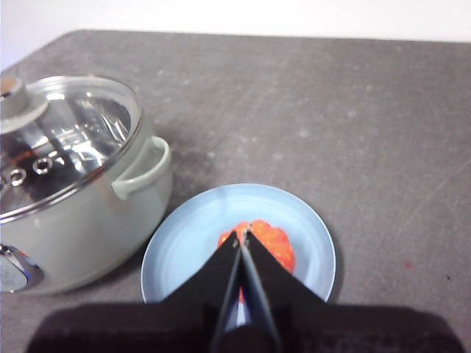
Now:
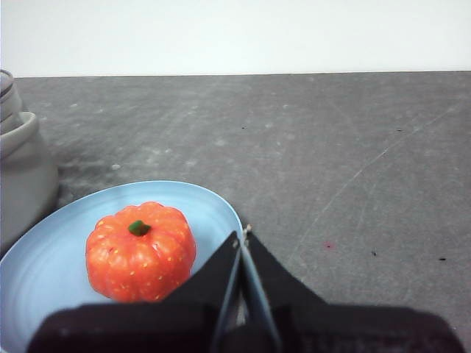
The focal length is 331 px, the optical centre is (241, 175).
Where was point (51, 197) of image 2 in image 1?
[170, 194]
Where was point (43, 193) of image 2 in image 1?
[167, 194]
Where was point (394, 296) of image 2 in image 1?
[461, 321]
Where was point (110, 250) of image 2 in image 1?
hidden
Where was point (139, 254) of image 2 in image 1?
hidden
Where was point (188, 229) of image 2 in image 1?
[291, 250]
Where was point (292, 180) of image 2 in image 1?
[375, 187]
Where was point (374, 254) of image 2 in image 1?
[448, 278]
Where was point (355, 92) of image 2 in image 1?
[447, 72]
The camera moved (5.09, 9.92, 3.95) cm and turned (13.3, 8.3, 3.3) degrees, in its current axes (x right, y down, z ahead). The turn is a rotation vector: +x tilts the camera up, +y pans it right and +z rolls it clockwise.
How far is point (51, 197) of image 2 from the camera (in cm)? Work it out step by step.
Same point in image 1: (170, 194)
Lens distortion: small
Corrected for the turn = (170, 194) rotated by (-13.3, -8.3, -3.3) degrees = (117, 282)
Shift in y = 282 - 197 = 85 px
Pixels from centre = 282 - 175 = 107 px
Depth = (focal length × move down - pixels from centre × move ahead) / shift = (331 × 9.92 - 107 × 3.95) / 85 = (3283.52 - 422.65) / 85 = 2860.87 / 85 = 33.7 cm
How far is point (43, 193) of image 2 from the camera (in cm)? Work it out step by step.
Same point in image 1: (167, 194)
Lens distortion: small
Corrected for the turn = (167, 194) rotated by (-13.3, -8.3, -3.3) degrees = (114, 283)
Shift in y = 283 - 193 = 90 px
Pixels from centre = 283 - 175 = 108 px
Depth = (focal length × move down - pixels from centre × move ahead) / shift = (331 × 9.92 - 108 × 3.95) / 90 = (3283.52 - 426.6) / 90 = 2856.92 / 90 = 31.7 cm
